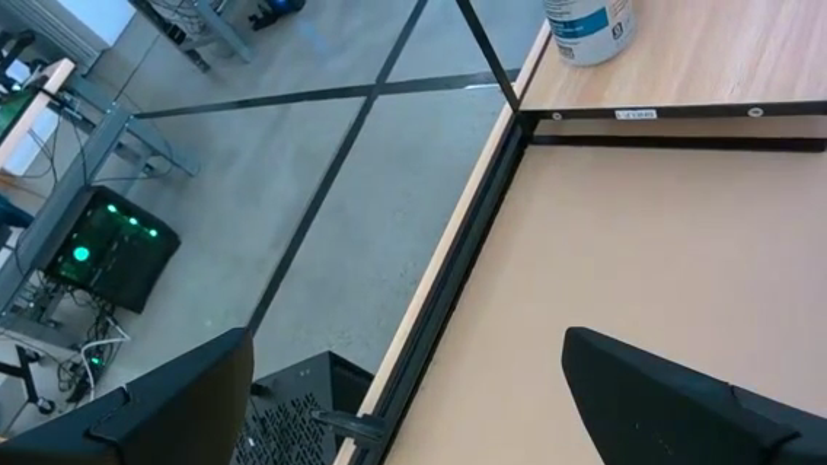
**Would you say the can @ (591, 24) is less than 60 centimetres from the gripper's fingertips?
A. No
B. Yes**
B. Yes

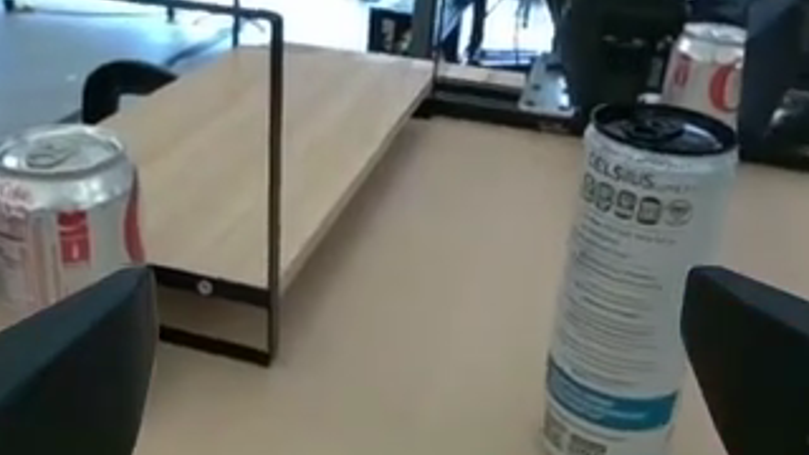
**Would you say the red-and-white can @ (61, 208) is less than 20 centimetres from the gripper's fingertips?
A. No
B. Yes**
A. No

